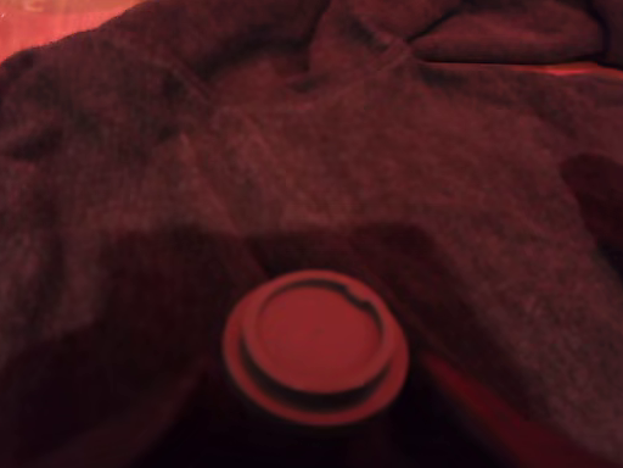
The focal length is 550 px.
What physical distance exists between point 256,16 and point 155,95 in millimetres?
74

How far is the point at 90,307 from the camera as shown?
0.146 meters

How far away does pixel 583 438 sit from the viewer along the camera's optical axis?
141 mm

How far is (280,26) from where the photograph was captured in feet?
0.860

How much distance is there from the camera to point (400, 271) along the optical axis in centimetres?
17.7

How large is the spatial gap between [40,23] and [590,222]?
0.895ft

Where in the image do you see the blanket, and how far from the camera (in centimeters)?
[261, 161], 20.6 centimeters

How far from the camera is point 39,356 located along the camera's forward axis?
13.2cm

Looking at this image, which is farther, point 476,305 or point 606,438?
point 476,305

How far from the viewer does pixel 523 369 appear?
0.155 meters

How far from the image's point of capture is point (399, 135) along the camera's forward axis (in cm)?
23.6

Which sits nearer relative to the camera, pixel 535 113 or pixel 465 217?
pixel 465 217

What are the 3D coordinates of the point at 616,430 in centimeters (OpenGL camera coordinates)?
(7.8, -5.1, -14.4)

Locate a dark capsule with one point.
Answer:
(314,346)

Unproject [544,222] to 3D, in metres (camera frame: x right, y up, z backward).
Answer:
(0.086, 0.004, -0.208)

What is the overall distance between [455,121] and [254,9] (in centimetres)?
10.4

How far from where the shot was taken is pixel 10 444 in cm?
11.7

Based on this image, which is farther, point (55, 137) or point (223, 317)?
point (55, 137)

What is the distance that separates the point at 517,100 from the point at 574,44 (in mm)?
83
